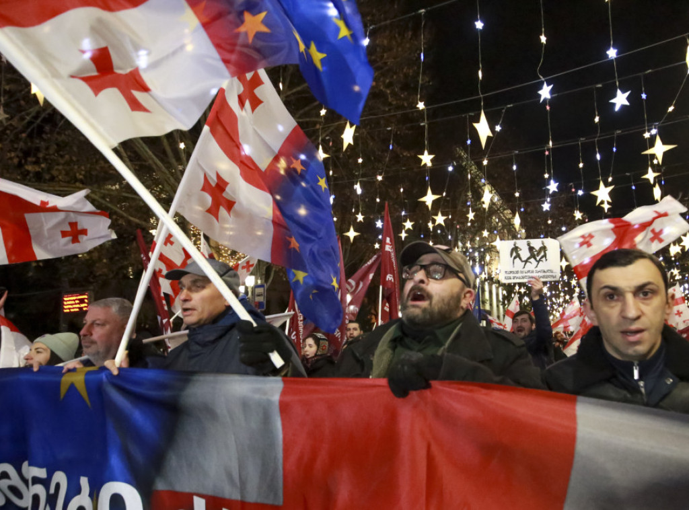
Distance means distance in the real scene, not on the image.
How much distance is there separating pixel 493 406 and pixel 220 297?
229cm

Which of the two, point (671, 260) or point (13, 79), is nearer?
point (13, 79)

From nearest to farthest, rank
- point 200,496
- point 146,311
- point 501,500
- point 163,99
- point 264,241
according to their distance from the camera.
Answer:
point 501,500, point 200,496, point 163,99, point 264,241, point 146,311

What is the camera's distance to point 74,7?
306cm

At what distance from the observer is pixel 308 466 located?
97.7 inches

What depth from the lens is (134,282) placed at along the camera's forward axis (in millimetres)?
26812

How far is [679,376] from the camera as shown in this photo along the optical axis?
2357 mm

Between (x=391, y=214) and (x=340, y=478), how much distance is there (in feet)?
82.6

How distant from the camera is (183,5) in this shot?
10.6 ft

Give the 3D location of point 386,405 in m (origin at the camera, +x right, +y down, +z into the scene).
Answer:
(0.16, 0.58, 2.40)

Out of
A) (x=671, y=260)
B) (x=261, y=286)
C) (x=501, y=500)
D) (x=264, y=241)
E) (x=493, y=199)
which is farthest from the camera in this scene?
(x=493, y=199)

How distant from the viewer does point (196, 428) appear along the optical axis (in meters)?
2.77

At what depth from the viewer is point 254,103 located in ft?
14.7

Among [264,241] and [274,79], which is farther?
[274,79]

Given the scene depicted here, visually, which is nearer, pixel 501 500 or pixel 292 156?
pixel 501 500

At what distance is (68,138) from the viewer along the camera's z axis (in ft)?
54.6

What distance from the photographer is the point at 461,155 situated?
36.0m

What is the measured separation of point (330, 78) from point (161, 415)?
206 cm

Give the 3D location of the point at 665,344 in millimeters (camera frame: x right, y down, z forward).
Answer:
(1259, 353, 2445)

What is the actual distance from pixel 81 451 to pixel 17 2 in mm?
2149

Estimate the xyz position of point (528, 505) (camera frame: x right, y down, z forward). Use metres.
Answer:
(0.62, 0.84, 2.09)

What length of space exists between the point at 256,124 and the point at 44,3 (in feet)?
5.65

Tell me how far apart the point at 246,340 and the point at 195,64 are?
1.49 m
